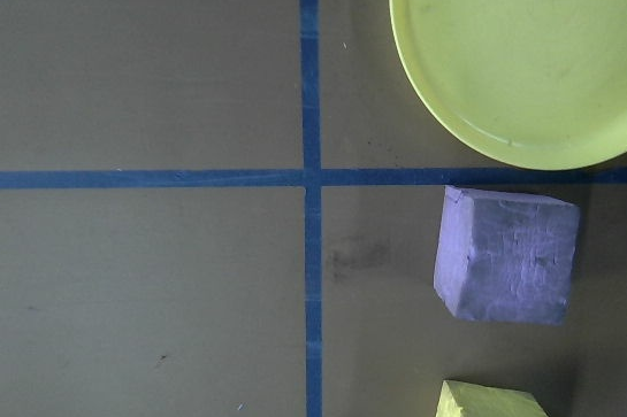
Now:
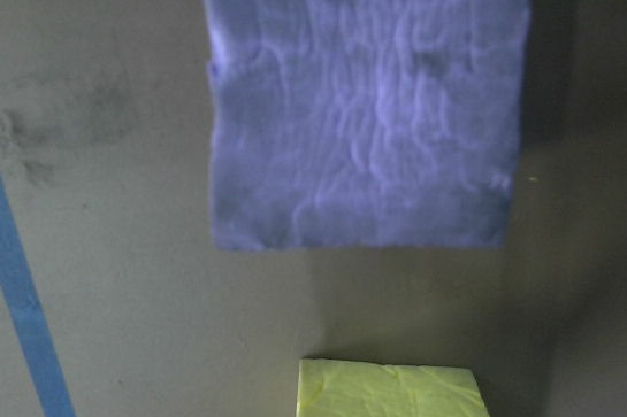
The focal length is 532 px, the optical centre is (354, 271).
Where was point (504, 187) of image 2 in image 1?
[564, 303]
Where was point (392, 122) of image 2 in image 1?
[526, 278]
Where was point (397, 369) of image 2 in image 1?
[493, 389]
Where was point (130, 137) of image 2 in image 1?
[384, 265]
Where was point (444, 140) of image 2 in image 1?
[543, 286]
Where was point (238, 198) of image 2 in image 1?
[469, 301]
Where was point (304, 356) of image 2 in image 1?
[446, 378]
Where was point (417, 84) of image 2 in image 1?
[535, 267]
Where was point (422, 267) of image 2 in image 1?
[510, 336]
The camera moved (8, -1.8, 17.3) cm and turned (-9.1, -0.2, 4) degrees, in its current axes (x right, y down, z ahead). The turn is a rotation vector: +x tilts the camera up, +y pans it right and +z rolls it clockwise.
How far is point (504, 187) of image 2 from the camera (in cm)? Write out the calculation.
In image 1: (564, 303)
Lens distortion: small
Without the rotation = (564, 303) rotated by (9.1, 0.2, -4) degrees = (566, 203)
Disparity in x = 566 - 504 = 62 px
Pixels from centre = 566 - 354 = 212 px
Depth = (focal length * move right - pixels from centre * move ahead) / disparity = (532 * 8 - 212 * 17.3) / 62 = (4256 - 3667.6) / 62 = 588.4 / 62 = 9.5 cm
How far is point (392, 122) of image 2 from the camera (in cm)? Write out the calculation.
In image 1: (526, 278)
Lens distortion: small
Without the rotation = (526, 278) rotated by (9.1, 0.2, -4) degrees = (527, 181)
Disparity in x = 527 - 392 = 135 px
Pixels from centre = 527 - 354 = 173 px
Depth = (focal length * move right - pixels from centre * move ahead) / disparity = (532 * 8 - 173 * 17.3) / 135 = (4256 - 2992.9) / 135 = 1263.1 / 135 = 9.4 cm
